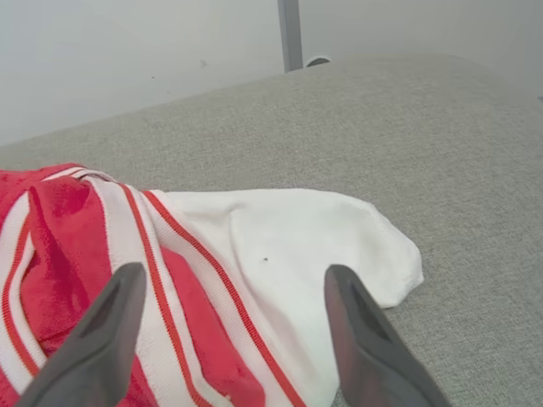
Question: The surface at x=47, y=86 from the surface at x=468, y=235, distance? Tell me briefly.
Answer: Approximately 18.6 inches.

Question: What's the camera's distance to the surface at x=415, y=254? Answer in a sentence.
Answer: That's 8.0 inches.

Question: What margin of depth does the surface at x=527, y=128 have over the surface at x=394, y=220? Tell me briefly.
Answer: Looks like 1.9 inches.

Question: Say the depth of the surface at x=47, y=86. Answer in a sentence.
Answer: The camera is 20.0 inches from the surface at x=47, y=86.

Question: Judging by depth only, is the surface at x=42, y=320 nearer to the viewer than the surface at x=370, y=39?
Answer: Yes

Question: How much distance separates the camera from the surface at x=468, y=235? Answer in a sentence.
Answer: That's 9.6 inches.

